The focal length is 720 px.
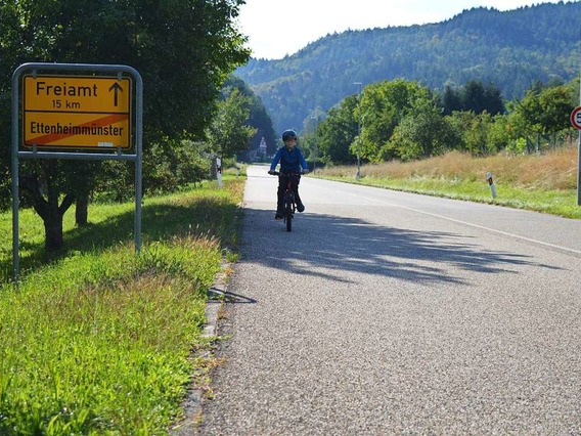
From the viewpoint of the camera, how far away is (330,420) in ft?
11.2

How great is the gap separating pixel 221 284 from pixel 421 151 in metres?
53.7

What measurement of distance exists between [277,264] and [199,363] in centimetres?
434

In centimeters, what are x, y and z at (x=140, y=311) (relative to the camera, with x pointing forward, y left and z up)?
(517, 106, -66)

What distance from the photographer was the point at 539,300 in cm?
642

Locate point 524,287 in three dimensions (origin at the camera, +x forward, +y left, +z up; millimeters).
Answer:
(7091, -2299, -679)

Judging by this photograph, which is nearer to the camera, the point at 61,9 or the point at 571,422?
the point at 571,422

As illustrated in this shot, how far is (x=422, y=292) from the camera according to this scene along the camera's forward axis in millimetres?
6781

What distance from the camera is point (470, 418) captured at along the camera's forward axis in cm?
346

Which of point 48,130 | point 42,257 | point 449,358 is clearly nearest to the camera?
point 449,358

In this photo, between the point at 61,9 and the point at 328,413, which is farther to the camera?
the point at 61,9

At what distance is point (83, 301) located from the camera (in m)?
5.46

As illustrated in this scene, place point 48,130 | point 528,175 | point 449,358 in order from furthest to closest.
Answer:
point 528,175 > point 48,130 > point 449,358

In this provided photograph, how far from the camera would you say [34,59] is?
45.7ft

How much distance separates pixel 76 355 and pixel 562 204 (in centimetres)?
1841

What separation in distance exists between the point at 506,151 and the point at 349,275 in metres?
27.4

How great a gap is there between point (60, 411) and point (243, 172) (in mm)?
67461

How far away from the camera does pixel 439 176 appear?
125ft

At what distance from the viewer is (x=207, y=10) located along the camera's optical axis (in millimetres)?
15517

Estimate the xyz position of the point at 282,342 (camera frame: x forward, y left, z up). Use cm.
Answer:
(485, 5, -83)

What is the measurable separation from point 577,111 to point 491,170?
39.3 ft

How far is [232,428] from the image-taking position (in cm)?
329

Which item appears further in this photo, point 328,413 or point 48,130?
point 48,130
